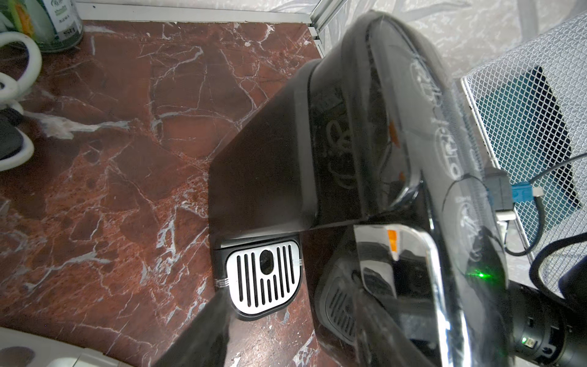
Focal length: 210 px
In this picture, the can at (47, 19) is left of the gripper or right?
Left
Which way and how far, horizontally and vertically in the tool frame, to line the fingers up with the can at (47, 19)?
Left 0.212m / up 0.126m
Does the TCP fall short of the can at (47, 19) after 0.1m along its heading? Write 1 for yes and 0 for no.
1
